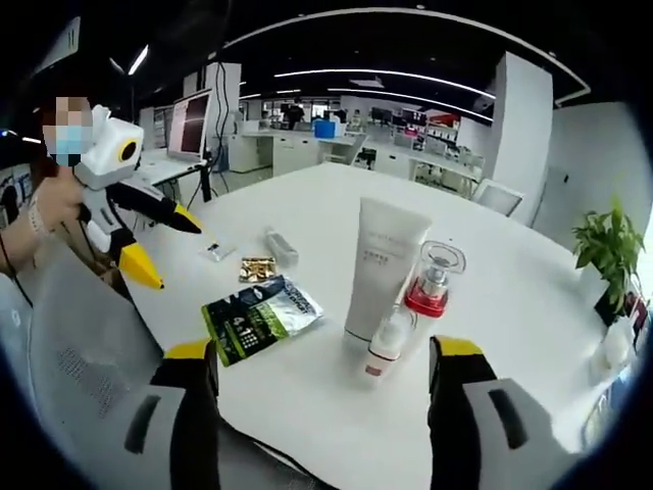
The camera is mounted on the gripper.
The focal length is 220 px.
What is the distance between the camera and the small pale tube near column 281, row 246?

~15.3in

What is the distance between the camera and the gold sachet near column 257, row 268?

~14.5in

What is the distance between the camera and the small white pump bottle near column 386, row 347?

~6.1in

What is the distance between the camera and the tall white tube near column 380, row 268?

~7.1in

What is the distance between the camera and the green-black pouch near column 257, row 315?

~10.9in

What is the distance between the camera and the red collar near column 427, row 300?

~6.1in

